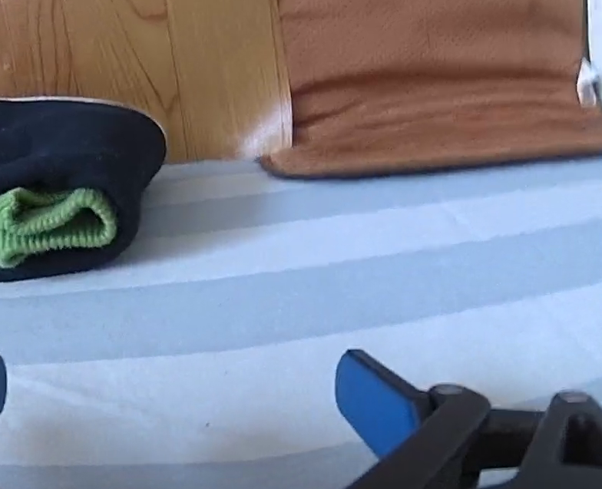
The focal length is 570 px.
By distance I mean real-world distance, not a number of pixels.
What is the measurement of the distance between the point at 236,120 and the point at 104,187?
0.763ft

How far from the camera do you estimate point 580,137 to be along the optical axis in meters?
0.443

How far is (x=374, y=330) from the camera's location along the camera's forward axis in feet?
0.744

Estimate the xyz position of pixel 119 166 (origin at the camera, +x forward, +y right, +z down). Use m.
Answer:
(0.281, -0.093, -0.041)

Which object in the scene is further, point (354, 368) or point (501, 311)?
point (501, 311)

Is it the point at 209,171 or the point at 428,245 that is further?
the point at 209,171

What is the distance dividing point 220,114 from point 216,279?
0.246m

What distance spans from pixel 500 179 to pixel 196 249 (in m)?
0.214

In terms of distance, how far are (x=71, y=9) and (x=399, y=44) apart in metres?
0.284

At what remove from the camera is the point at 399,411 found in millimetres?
105

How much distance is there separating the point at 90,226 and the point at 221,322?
91 mm

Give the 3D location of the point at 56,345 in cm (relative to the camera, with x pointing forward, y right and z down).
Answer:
(22.3, -10.2, 4.4)

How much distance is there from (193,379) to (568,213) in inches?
9.61

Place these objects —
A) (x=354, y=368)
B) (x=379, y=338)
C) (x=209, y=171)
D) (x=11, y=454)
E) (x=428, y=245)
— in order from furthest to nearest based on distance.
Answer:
1. (x=209, y=171)
2. (x=428, y=245)
3. (x=379, y=338)
4. (x=11, y=454)
5. (x=354, y=368)

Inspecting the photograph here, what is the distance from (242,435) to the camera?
0.175 m

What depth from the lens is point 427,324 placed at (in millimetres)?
228

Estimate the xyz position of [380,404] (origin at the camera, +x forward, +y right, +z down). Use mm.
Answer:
(113, 17, 32)

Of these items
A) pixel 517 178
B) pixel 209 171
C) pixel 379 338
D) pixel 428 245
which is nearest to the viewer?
pixel 379 338

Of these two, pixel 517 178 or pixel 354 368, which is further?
pixel 517 178

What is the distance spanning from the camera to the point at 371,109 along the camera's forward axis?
19.61 inches

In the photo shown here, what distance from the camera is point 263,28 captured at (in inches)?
17.93

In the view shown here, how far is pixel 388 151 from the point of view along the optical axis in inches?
16.85

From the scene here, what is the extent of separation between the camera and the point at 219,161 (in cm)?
48.3
